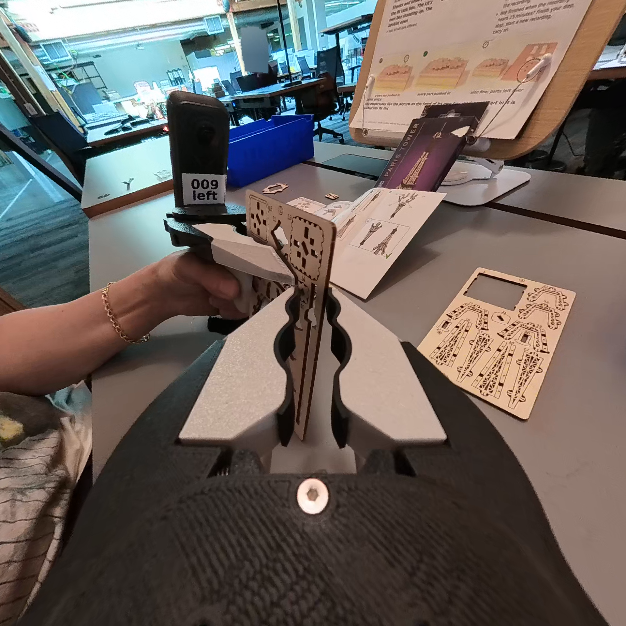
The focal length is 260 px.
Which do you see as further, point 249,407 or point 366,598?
point 249,407

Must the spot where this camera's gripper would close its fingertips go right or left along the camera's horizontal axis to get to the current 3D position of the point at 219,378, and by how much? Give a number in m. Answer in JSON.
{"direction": "left", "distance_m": 0.028}

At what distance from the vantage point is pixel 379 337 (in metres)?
0.095

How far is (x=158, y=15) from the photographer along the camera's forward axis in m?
4.457

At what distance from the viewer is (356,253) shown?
0.343 metres

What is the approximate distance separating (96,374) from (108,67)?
6883 mm

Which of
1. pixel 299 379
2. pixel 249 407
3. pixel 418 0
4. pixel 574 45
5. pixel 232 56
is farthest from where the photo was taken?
pixel 232 56

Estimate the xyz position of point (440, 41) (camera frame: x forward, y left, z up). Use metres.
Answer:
(0.366, -0.178, 0.378)

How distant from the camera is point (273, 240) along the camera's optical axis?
0.541ft

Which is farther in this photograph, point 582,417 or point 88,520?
point 582,417

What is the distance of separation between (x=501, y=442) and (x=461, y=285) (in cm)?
27.4

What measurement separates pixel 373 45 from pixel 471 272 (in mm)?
438

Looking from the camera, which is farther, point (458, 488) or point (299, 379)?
point (299, 379)

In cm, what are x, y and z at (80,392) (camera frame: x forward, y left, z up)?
(35.1, 31.1, -10.6)

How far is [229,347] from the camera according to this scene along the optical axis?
9.0cm

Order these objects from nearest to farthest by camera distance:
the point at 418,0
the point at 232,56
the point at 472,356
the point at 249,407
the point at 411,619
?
the point at 411,619 < the point at 249,407 < the point at 472,356 < the point at 418,0 < the point at 232,56

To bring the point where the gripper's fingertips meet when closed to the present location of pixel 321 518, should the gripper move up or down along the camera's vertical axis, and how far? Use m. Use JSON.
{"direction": "down", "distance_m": 0.051}

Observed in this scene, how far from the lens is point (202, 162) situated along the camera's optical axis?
0.225 m

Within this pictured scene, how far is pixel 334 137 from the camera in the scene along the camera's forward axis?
3.983m

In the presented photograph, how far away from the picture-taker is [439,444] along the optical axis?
6.3 cm

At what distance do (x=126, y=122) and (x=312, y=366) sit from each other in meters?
4.030

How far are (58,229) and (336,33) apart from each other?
5.112m

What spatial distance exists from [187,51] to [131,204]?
20.808ft

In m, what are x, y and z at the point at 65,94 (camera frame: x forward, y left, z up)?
(4.369, 4.114, 3.637)

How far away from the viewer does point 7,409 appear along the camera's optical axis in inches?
9.54

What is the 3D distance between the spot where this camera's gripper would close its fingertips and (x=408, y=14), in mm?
517

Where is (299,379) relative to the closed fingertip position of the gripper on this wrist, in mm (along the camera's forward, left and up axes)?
(17, 9, -57)
